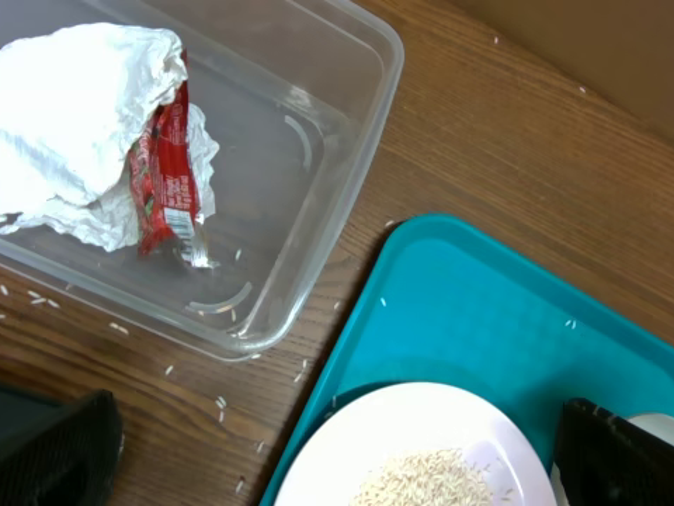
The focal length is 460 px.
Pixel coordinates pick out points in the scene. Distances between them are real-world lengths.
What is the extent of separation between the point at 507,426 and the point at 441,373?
5.2cm

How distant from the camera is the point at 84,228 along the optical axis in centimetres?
24.7

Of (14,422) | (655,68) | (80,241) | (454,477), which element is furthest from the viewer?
(655,68)

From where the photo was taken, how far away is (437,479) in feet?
0.941

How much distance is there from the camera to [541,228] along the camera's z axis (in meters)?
0.367

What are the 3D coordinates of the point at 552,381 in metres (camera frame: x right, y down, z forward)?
(0.160, 0.095, 0.335)

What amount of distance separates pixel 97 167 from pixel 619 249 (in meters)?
0.397

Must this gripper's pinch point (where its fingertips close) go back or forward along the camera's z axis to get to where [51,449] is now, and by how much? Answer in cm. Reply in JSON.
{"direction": "back", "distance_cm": 2.2}

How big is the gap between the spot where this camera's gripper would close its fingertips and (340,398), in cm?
20.3

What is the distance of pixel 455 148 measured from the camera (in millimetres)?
364

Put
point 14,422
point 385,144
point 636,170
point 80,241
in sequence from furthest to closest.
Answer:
point 636,170 > point 385,144 > point 80,241 > point 14,422

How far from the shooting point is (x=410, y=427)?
0.939 ft

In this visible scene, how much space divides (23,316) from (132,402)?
77 millimetres

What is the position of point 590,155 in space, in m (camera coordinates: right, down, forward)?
(0.225, -0.087, 0.402)

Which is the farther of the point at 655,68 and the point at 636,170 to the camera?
the point at 636,170

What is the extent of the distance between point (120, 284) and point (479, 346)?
0.242 metres

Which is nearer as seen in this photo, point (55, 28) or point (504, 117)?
point (55, 28)

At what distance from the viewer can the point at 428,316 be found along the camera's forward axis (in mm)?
320

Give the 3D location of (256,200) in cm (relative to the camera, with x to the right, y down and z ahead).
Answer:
(-5.3, -3.5, 30.3)

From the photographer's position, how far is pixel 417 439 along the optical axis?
28.8 cm

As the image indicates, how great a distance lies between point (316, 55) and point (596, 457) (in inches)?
10.39

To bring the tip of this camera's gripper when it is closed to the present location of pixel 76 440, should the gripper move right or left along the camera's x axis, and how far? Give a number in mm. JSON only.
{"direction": "left", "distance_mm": 46}

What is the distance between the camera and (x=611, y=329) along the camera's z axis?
0.353 metres

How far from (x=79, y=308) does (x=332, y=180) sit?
17.8cm

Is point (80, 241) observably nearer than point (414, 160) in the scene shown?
Yes

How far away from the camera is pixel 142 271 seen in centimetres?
27.5

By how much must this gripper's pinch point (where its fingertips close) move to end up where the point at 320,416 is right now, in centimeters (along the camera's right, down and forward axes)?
(-1.0, 6.7, 18.6)
